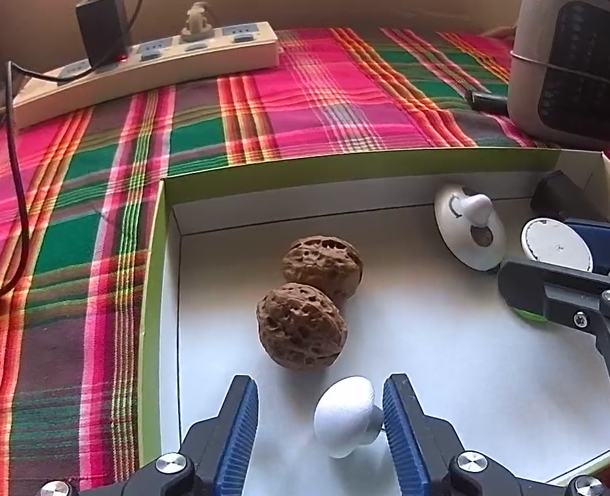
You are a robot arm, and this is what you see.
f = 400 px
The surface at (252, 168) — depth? 164 mm from the camera.
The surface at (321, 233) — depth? 183 mm from the camera.
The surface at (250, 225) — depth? 186 mm from the camera.
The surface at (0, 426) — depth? 118 mm from the camera.
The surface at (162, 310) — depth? 133 mm from the camera.
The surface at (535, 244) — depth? 136 mm from the camera.
